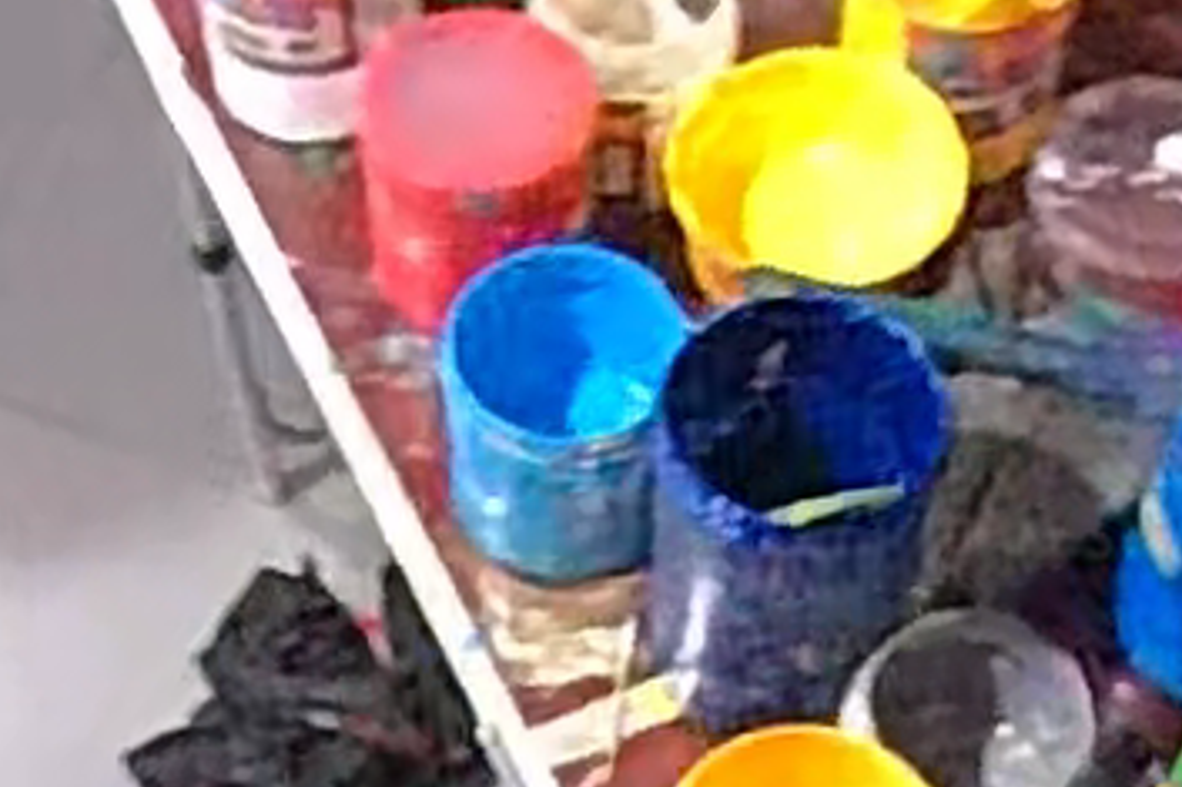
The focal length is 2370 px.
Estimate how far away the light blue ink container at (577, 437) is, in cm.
89.5
